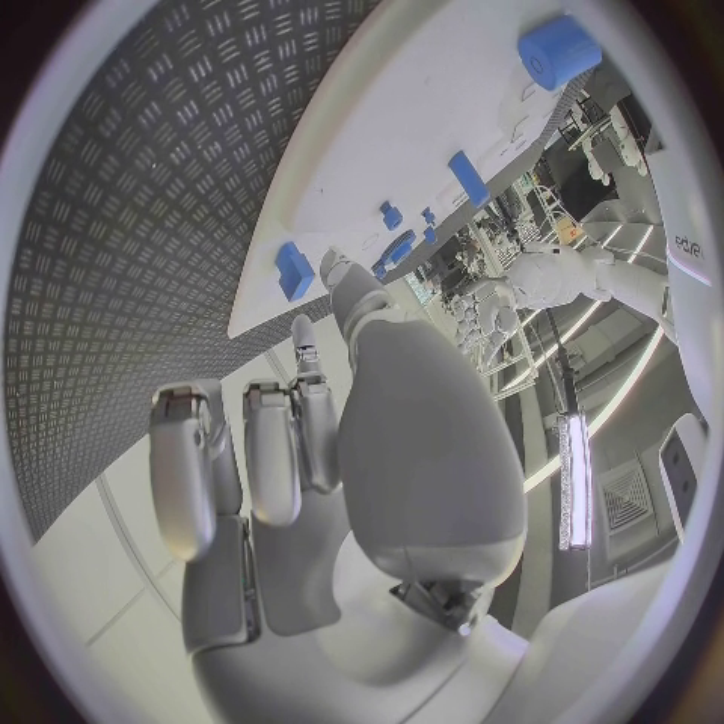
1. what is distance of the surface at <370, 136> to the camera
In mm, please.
66 millimeters.
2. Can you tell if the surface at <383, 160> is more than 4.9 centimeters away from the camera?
Yes.
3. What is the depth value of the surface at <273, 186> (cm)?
7.9 centimeters.
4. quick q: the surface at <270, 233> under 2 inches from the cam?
No.
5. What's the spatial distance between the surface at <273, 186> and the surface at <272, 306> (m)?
0.113 meters.
